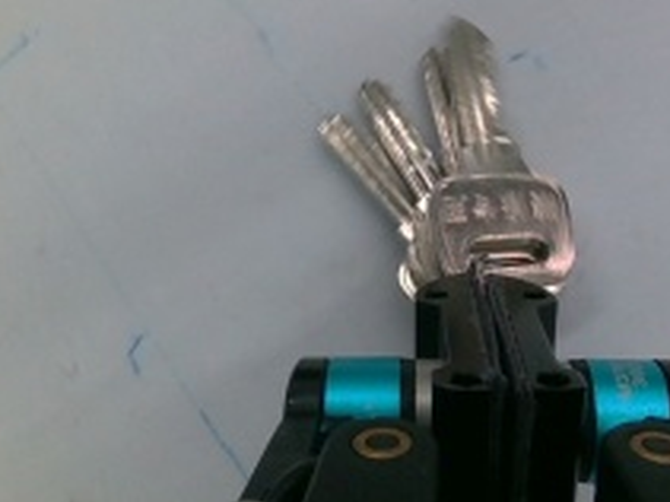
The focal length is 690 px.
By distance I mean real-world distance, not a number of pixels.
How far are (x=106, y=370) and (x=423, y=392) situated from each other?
80 millimetres

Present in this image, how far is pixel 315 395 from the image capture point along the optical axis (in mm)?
81

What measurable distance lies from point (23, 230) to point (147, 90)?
3.8 cm

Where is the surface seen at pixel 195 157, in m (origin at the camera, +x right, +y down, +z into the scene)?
(-0.027, -0.018, 0.140)

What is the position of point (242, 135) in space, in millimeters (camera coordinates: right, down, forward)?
(-17, -22, 138)

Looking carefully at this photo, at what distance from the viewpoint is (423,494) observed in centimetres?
5.9

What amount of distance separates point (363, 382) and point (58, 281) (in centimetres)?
8.5

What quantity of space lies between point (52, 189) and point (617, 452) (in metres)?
0.12

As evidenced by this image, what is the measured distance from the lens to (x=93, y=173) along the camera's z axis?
14.5 centimetres

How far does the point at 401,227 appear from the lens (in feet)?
0.40

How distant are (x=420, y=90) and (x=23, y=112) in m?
0.08

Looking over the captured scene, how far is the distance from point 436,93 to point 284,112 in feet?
0.10

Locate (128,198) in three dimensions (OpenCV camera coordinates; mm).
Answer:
(-40, -10, 142)

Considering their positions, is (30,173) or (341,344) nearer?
(341,344)

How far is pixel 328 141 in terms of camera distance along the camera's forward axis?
0.13 m

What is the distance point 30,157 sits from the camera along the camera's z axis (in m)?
0.15

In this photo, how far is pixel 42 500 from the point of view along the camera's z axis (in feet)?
0.45

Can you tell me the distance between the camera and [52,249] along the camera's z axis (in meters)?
0.14

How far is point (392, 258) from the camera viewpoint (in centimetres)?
12.8
